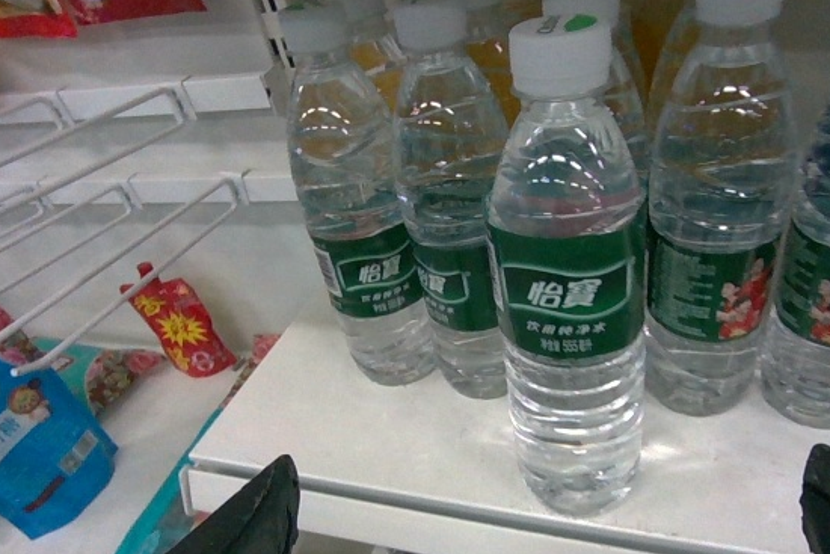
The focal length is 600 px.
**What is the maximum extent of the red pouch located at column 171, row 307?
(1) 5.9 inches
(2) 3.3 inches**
(1) 5.9 inches

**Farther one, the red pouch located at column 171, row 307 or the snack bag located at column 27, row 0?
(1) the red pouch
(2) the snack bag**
(1) the red pouch

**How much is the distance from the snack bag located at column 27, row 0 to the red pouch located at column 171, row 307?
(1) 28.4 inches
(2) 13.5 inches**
(2) 13.5 inches

